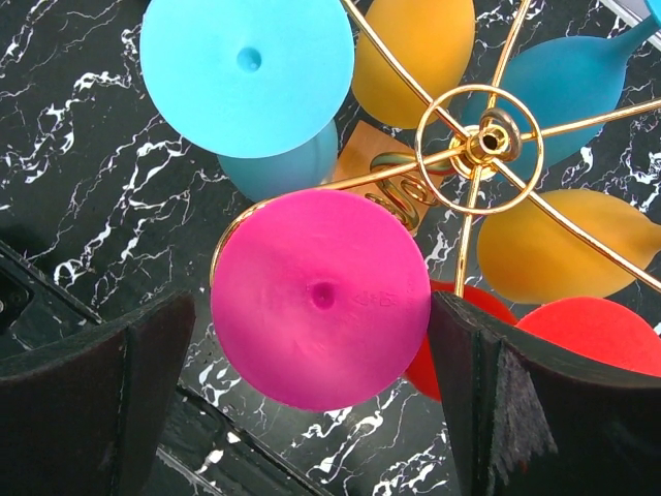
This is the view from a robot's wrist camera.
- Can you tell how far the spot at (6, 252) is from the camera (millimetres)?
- Roughly 458 millimetres.
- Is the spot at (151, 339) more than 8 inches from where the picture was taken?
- No.
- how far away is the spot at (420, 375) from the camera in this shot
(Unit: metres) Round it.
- Roughly 0.25 metres.
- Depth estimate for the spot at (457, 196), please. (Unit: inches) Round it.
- Roughly 20 inches.
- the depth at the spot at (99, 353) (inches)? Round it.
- Roughly 3 inches.
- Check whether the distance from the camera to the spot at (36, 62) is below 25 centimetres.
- No.
